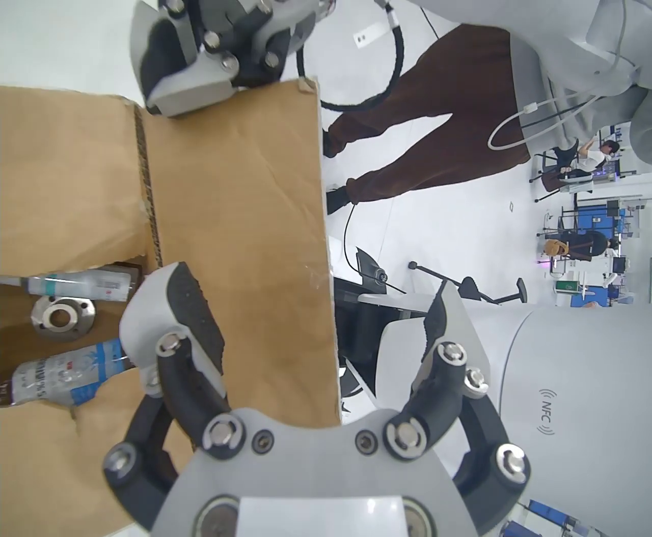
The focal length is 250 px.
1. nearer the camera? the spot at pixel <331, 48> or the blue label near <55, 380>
The nearer one is the blue label near <55, 380>.
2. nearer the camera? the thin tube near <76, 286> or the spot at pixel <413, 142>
The nearer one is the thin tube near <76, 286>.
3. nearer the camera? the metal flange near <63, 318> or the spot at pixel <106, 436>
The nearer one is the spot at pixel <106, 436>.
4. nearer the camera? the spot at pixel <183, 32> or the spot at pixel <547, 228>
The nearer one is the spot at pixel <183, 32>.
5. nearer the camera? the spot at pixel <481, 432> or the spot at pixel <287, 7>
The nearer one is the spot at pixel <481, 432>.
